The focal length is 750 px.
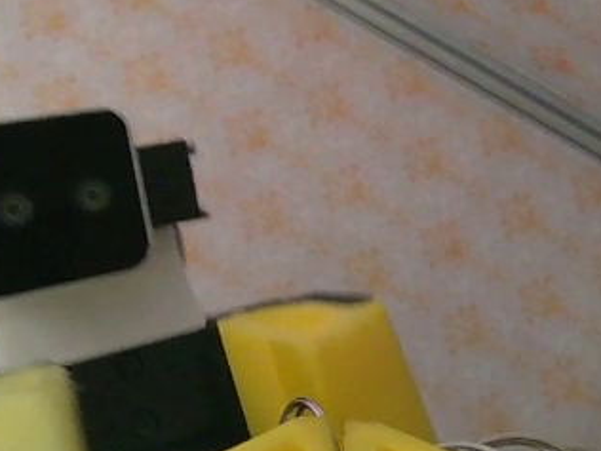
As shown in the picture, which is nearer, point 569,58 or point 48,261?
point 48,261

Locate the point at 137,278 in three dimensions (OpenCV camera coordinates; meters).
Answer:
(-0.040, 0.013, 0.187)

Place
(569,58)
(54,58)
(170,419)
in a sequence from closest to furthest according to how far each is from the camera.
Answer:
(170,419) → (569,58) → (54,58)

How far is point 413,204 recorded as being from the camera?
2.631ft

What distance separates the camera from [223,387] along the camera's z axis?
6.93 inches

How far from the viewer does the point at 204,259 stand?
2.536 feet

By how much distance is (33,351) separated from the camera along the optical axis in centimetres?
17.6

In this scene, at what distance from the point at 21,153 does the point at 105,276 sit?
0.036m

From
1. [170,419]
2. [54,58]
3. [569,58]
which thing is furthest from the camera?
[54,58]

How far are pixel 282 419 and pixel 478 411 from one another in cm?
70.5

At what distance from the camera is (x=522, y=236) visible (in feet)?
2.661

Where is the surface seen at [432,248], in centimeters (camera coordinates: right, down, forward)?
(14.3, 2.4, 79.9)

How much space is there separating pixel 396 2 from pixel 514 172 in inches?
8.99

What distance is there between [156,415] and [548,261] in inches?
27.95

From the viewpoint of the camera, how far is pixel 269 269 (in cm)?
77.9

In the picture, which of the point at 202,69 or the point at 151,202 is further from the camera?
the point at 202,69

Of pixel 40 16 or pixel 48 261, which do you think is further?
pixel 40 16

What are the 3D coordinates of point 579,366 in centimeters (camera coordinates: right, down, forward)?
(30.4, 15.3, 80.4)

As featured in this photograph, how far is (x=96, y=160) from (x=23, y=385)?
0.289 ft

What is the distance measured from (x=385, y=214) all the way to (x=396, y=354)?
0.678m

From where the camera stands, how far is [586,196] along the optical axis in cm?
82.2

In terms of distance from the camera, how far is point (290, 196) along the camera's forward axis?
788 mm

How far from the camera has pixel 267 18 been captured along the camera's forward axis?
0.804 meters
